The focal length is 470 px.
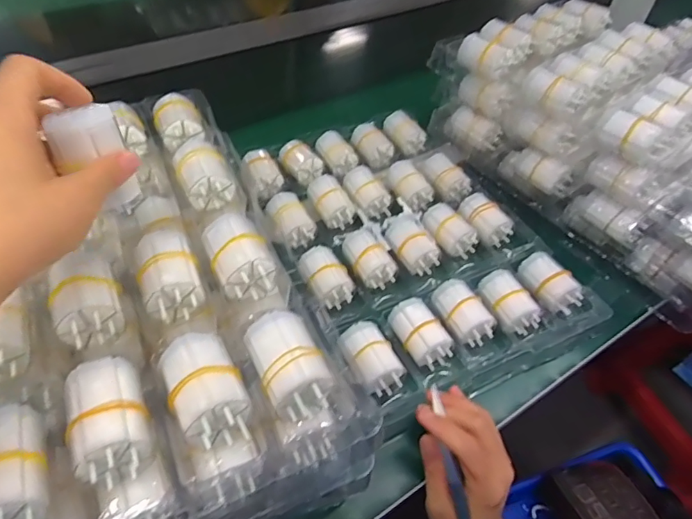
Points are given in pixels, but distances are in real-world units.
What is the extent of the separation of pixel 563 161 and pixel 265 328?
0.45m

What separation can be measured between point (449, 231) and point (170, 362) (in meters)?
0.35

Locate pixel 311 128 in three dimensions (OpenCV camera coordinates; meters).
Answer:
(-0.132, -0.494, 1.797)

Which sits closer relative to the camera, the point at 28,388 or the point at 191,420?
the point at 191,420

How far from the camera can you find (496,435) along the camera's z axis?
0.38 m

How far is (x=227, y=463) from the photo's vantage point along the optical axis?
0.27m

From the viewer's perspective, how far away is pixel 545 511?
1.996ft

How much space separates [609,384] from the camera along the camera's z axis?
1194mm

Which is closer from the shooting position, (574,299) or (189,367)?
(189,367)

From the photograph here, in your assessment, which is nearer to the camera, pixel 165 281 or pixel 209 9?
pixel 165 281

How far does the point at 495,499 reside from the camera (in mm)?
358

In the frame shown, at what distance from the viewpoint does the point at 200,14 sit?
4.404 ft

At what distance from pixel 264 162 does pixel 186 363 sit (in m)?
0.37

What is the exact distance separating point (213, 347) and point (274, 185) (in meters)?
0.33

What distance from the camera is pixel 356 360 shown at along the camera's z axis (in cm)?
41.6

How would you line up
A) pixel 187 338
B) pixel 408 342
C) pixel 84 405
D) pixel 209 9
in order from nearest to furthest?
pixel 84 405 < pixel 187 338 < pixel 408 342 < pixel 209 9

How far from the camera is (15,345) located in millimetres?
277

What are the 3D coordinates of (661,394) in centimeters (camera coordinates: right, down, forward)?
(83.7, 35.9, 127.0)

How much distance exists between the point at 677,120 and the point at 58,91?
0.55 meters

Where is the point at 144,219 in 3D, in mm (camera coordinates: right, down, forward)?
(-172, -34, 401)

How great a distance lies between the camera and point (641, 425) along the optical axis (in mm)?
1186

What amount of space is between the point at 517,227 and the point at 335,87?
4.549 feet

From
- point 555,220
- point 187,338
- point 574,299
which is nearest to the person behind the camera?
point 187,338
